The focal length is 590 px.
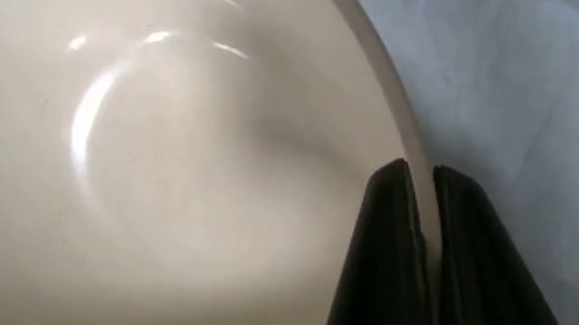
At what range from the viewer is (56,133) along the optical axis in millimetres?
189

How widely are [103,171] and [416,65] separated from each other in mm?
518

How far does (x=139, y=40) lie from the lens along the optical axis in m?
0.175

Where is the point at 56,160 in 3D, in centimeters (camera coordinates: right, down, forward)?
(-6.9, 0.0, 19.0)

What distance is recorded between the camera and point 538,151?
0.614 m

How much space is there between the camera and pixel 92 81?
0.183m

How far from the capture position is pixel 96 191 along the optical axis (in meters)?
0.191

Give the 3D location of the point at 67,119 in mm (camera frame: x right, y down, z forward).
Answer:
(-64, -12, 187)

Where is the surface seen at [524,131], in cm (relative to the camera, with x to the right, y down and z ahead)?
(25.7, -3.4, 61.8)

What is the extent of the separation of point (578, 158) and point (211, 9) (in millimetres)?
553

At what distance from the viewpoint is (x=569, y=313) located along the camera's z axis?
2.004ft

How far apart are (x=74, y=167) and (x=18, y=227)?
0.082ft

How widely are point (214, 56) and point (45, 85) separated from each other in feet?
0.175

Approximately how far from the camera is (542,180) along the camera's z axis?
0.614 meters

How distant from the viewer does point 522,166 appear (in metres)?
0.621

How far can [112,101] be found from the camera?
184mm
